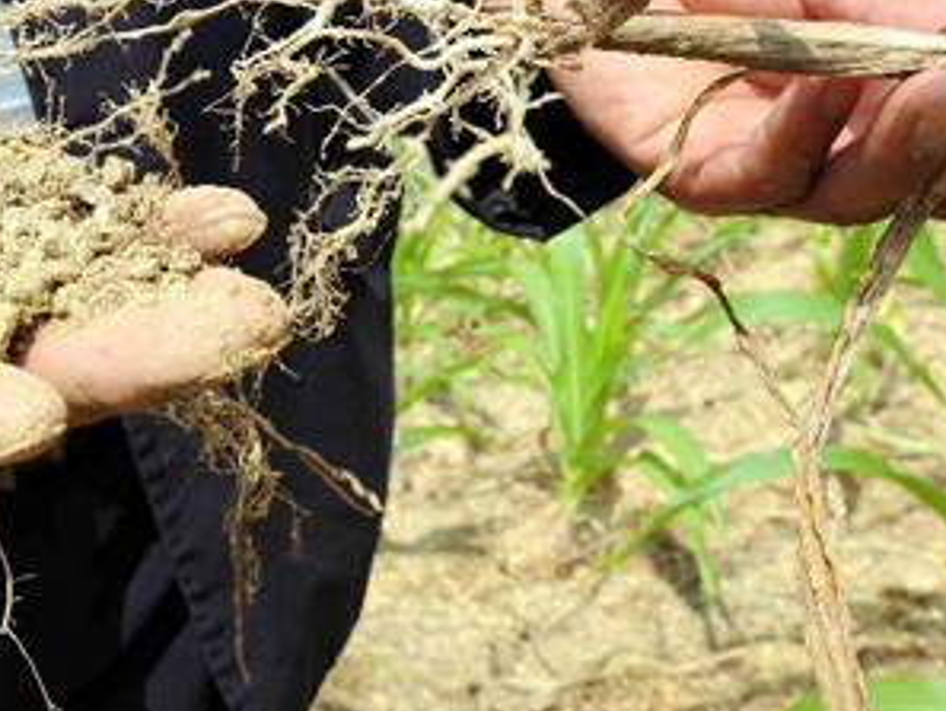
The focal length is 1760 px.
Which of these is closer to the viewer: the green corn plant at pixel (587, 339) or the spot at pixel (301, 502)? Tell me briefly.
=> The spot at pixel (301, 502), by the look of it.
Work out how far the spot at pixel (1, 543) is from the green corn plant at pixel (587, 339). Answer in a sentence.
=> The distance is about 85.7 cm.
Which one's nearer, the spot at pixel (415, 511) or the spot at pixel (1, 543)? Answer in a sentence.
=> The nearer one is the spot at pixel (1, 543).
From the camera, how far is the spot at pixel (23, 78)? Tell me briefly.
=> Depth: 105.0 cm.
Tell me how far it is between the spot at pixel (23, 78) and the spot at pixel (301, 502). Tell me briefly.
=> Straight line: 32.5 cm.
